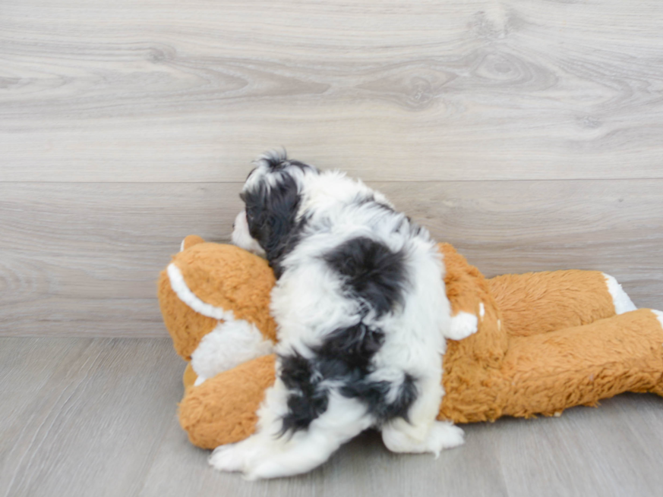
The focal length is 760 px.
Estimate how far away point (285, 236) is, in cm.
85.9
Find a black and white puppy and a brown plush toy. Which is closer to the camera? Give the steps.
Black and white puppy: at (342, 321), depth ≈ 79.0 cm
Brown plush toy: at (481, 369), depth ≈ 87.8 cm
Comparison: 79.0 < 87.8
Closer: black and white puppy
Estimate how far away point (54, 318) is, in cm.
109.8
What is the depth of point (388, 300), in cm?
79.7
